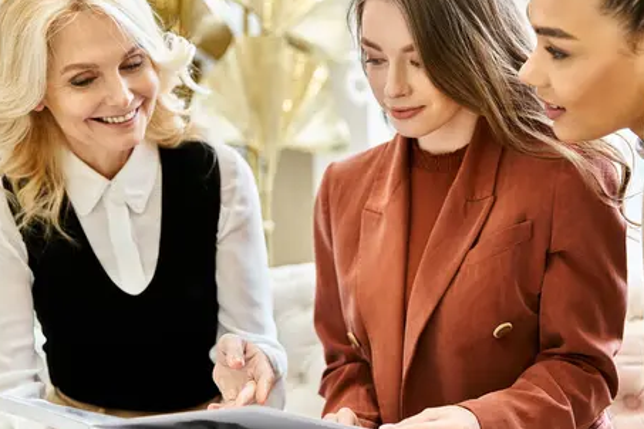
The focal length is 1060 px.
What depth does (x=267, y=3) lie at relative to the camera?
2.93m

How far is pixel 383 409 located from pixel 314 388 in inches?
25.3

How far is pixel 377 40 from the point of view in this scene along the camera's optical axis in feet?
4.82

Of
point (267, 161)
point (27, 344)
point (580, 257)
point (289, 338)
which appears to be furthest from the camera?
point (267, 161)

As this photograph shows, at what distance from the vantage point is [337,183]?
1688 mm

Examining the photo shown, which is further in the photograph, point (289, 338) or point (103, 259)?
point (289, 338)

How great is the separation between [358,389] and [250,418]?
1.50ft

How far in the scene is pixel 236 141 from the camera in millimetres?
2997

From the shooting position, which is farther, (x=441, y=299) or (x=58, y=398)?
(x=58, y=398)

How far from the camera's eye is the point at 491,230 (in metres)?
1.48

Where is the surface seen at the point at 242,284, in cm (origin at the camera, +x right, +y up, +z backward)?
(-13, -12, -178)

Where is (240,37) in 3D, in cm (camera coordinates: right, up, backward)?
(-22, 49, -295)

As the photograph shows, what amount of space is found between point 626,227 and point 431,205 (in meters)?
0.28

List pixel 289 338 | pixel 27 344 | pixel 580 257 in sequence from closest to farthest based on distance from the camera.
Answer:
pixel 580 257, pixel 27 344, pixel 289 338

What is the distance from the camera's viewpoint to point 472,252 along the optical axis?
1476 millimetres

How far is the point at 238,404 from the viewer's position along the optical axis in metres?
1.50

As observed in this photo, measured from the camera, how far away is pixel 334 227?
167 centimetres

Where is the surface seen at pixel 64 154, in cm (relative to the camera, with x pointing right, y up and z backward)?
(-42, 10, -176)

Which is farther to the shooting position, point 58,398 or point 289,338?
point 289,338

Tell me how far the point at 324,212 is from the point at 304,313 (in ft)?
1.79

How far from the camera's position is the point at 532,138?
4.96ft

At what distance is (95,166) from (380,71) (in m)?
0.56

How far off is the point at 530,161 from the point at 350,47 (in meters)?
1.61
